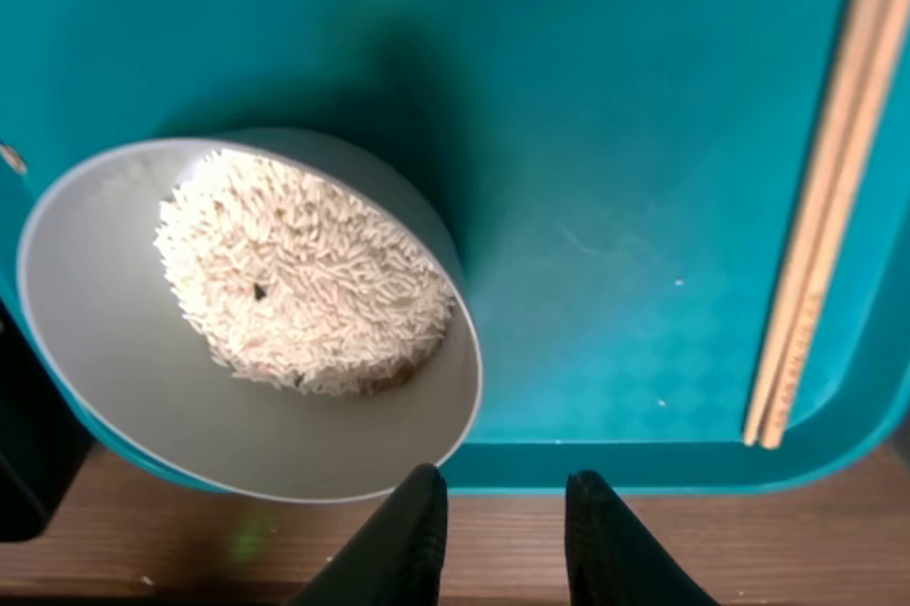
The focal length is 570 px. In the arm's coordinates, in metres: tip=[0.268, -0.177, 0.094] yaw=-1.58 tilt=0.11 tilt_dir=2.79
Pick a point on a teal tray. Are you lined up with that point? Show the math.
Teal tray: at (589, 109)
Going straight down, the gripper lands at: (517, 234)
Error right in the picture: about 0.020 m
Error up in the picture: about 0.039 m
Picture right, in the arm's axes = (cos(yaw), sin(yaw)) = (cos(-1.58), sin(-1.58)) = (-0.009, -1.000)
Picture up, in the arm's axes = (-sin(yaw), cos(yaw)) = (1.000, -0.009)
Move = error right * picture right + error up * picture up = 0.020 * (-0.009, -1.000) + 0.039 * (1.000, -0.009) = (0.039, -0.020) m
Goal = tip + move = (0.268, -0.177) + (0.039, -0.020) = (0.307, -0.197) m
Length of the move = sqrt(0.039^2 + (-0.020)^2) = 0.044 m
Lined up (within 0.02 m)? 0.044 >= 0.02, so no
